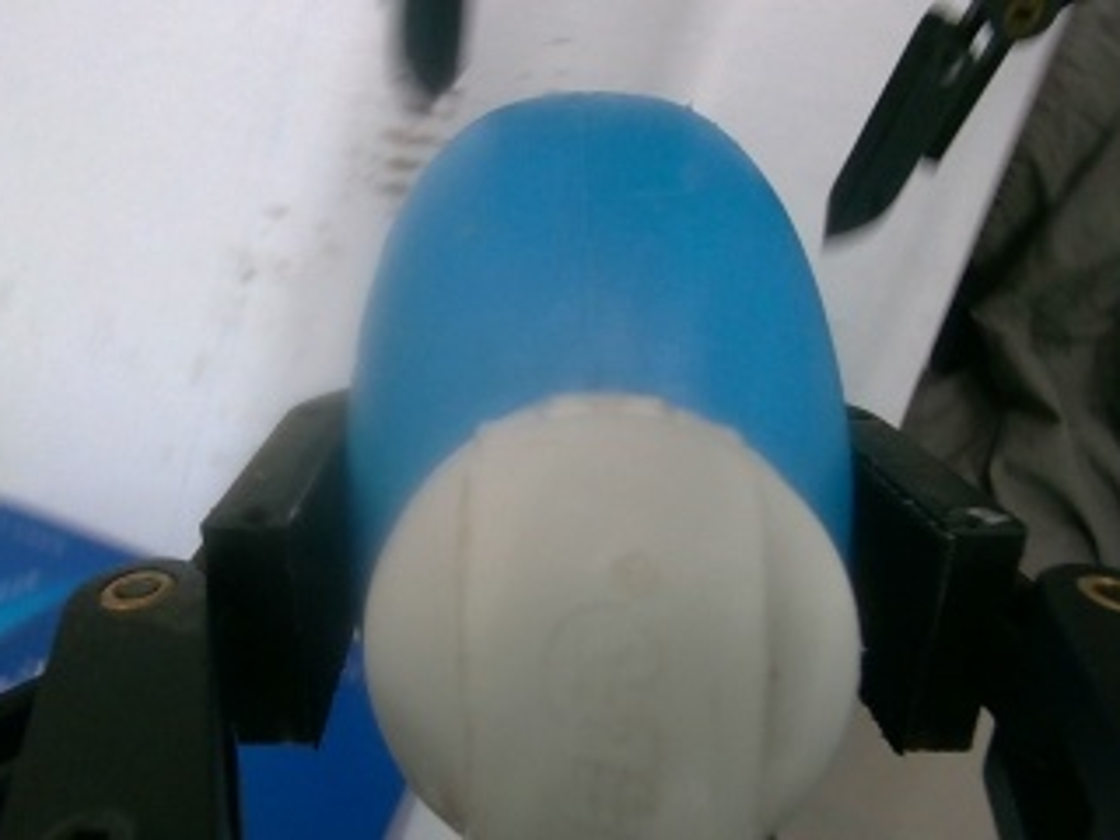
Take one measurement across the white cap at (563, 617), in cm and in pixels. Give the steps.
True span ≈ 4.3 cm
Edges: (365, 620), (851, 613)
Span in pixels = √((851 - 365)² + (620 - 613)²) = 486 px
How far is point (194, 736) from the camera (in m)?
0.055
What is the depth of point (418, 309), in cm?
8.3
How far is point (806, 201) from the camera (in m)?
0.316
